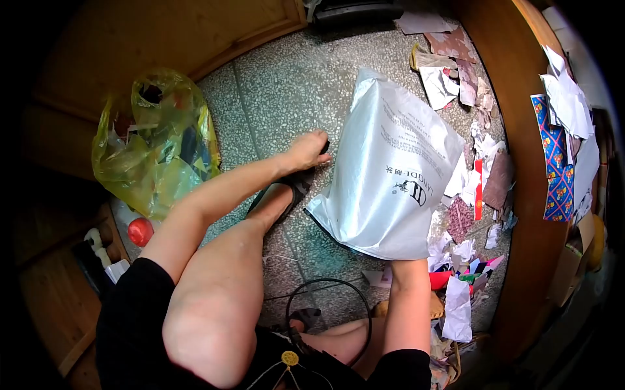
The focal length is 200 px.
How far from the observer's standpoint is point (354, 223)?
1.009 ft

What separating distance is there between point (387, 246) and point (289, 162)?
0.769ft

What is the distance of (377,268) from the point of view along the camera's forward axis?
0.568m

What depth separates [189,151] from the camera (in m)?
0.446

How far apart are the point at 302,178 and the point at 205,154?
261 mm

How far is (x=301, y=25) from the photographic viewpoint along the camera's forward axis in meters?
0.391

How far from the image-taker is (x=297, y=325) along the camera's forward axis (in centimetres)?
56.3

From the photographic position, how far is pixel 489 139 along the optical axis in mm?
453

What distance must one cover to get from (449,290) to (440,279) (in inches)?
2.04

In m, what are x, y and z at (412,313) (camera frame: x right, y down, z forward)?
(0.140, 0.163, 0.236)

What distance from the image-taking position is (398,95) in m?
0.435

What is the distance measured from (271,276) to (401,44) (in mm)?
818

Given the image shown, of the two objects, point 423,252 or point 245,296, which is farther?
point 423,252

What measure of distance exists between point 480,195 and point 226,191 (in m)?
0.721

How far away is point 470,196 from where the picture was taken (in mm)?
509

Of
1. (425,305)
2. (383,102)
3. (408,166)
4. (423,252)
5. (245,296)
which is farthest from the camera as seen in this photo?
(383,102)

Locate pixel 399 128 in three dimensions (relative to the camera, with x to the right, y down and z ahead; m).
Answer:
(0.188, -0.167, 0.404)

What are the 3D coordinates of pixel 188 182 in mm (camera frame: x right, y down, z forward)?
(-344, -54, 460)

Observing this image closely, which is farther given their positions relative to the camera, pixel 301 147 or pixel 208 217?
pixel 301 147

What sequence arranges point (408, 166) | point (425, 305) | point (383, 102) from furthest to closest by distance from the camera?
point (383, 102), point (408, 166), point (425, 305)

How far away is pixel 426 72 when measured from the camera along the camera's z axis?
1.367 ft

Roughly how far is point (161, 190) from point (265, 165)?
375 mm

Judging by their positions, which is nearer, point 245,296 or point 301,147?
point 245,296
